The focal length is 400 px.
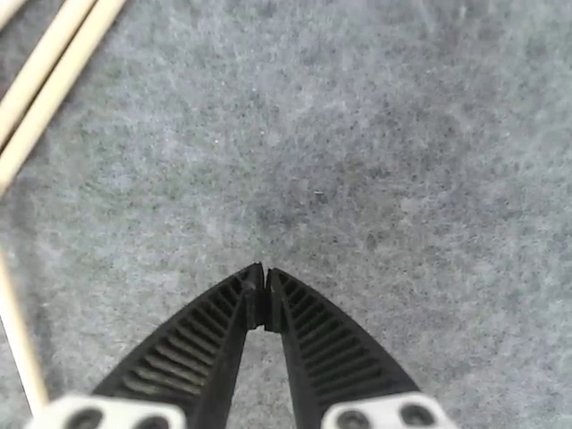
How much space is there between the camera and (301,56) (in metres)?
0.129

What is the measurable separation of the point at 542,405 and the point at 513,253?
0.065 metres

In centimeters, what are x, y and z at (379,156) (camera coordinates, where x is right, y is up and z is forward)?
(2.8, 2.0, 13.6)

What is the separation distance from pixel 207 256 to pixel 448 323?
9.0cm

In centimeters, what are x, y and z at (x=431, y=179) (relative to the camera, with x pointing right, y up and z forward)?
(4.7, 1.2, 13.8)

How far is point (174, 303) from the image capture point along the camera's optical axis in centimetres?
13.8

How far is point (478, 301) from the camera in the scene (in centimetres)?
14.8

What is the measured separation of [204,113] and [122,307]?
0.070 meters

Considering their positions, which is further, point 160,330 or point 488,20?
point 488,20

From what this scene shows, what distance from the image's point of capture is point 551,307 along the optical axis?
0.151 m

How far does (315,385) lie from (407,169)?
0.081 metres

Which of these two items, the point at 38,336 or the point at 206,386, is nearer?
the point at 206,386

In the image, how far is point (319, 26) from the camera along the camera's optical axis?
128 mm

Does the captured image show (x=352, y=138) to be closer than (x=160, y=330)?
No

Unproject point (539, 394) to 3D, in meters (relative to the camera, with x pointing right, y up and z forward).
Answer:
(0.095, -0.070, 0.157)

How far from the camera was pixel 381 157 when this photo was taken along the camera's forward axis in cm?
13.6

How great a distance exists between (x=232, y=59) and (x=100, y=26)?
39mm

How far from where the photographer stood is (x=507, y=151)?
0.457 feet

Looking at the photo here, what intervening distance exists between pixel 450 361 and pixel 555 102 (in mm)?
99

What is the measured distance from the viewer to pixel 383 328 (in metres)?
0.146

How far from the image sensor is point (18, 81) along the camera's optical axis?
4.66 inches
